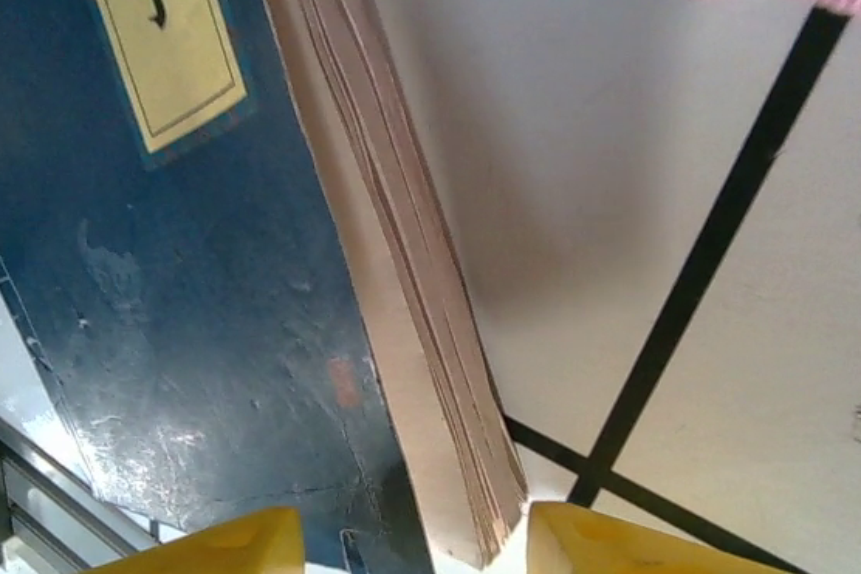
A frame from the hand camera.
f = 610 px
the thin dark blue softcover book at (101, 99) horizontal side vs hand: left
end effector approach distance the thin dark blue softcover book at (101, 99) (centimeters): 4.7
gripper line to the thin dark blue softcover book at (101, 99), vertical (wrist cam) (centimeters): up: 5.8
